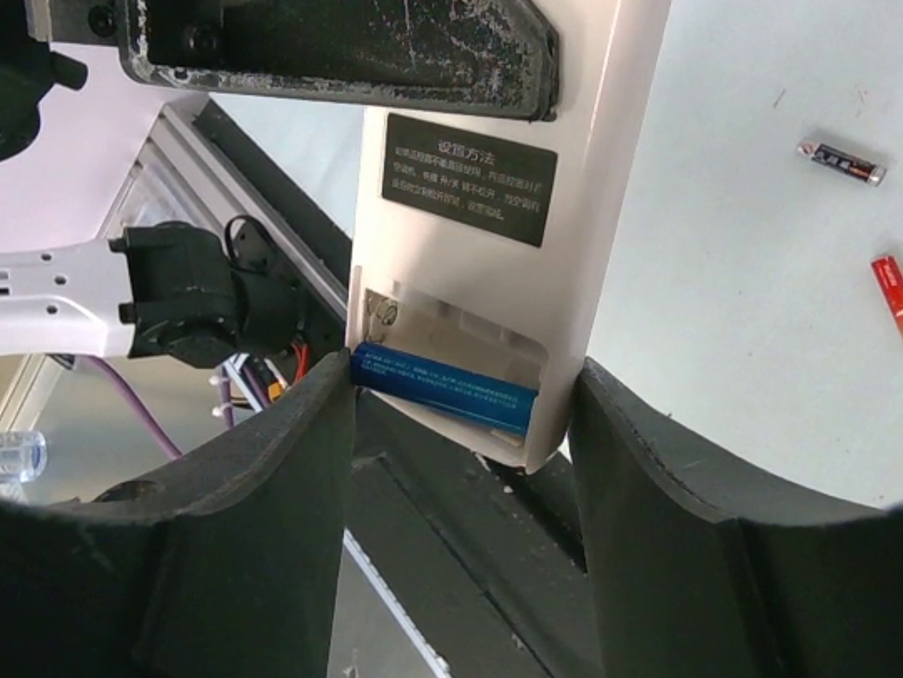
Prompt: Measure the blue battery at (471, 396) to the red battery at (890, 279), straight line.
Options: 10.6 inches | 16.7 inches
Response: 10.6 inches

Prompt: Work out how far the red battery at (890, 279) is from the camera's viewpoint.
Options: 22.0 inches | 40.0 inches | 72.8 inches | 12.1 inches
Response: 12.1 inches

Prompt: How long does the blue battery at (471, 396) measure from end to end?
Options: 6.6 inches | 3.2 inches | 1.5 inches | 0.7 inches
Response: 1.5 inches

